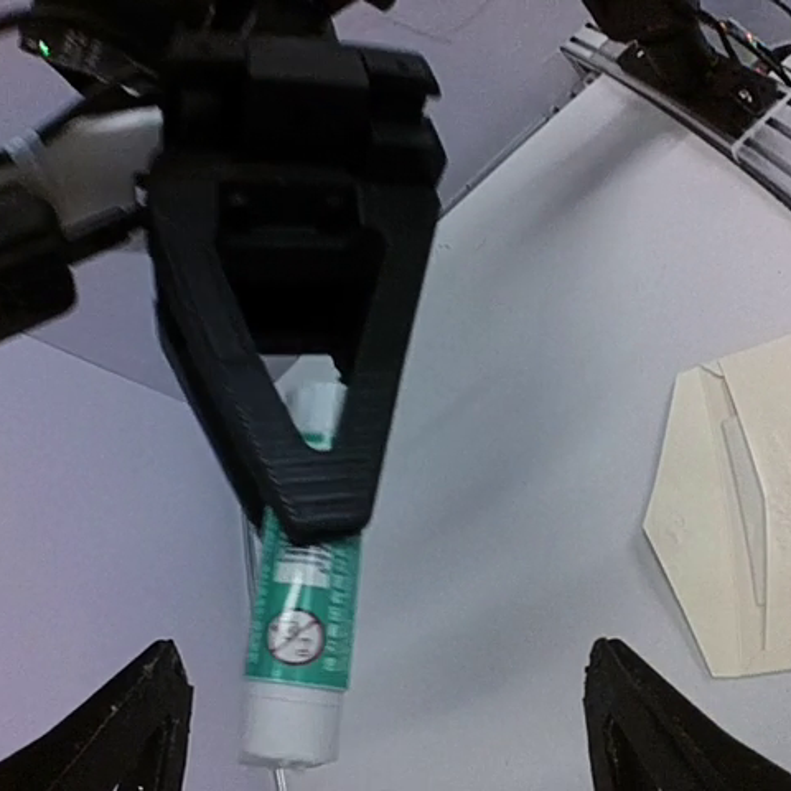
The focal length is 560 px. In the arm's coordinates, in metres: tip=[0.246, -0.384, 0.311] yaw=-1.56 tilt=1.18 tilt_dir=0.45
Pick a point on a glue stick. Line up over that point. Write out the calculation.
Glue stick: pixel (302, 627)
Going straight down, the gripper lands at: (390, 677)
Gap right in the picture ≈ -0.001 m
Gap up in the picture ≈ 0.008 m
Picture right, in the arm's axes = (cos(yaw), sin(yaw)) = (cos(-1.56), sin(-1.56)) = (0.011, -1.000)
Picture up, in the arm's axes = (-sin(yaw), cos(yaw)) = (1.000, 0.011)
Move = gap right × picture right + gap up × picture up = -0.001 × (0.011, -1.000) + 0.008 × (1.000, 0.011) = (0.008, 0.001) m
Target = tip + move = (0.246, -0.384) + (0.008, 0.001) = (0.254, -0.383) m
Distance to move = √(0.008² + 0.001²) = 0.008 m
Lined up to begin with (within 0.02 m)? 0.008 < 0.02, so yes
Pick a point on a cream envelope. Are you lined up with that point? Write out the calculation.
Cream envelope: pixel (767, 519)
Going straight down, the gripper lands at: (390, 677)
Gap right in the picture ≈ 0.029 m
Gap up in the picture ≈ 0.080 m
Picture right, in the arm's axes = (cos(yaw), sin(yaw)) = (cos(-1.56), sin(-1.56)) = (0.011, -1.000)
Picture up, in the arm's axes = (-sin(yaw), cos(yaw)) = (1.000, 0.011)
Move = gap right × picture right + gap up × picture up = 0.029 × (0.011, -1.000) + 0.080 × (1.000, 0.011) = (0.080, -0.028) m
Target = tip + move = (0.246, -0.384) + (0.080, -0.028) = (0.326, -0.412) m
Distance to move = √(0.080² + (-0.028)²) = 0.085 m
Lined up (within 0.02 m)? 0.085 ≥ 0.02, so no
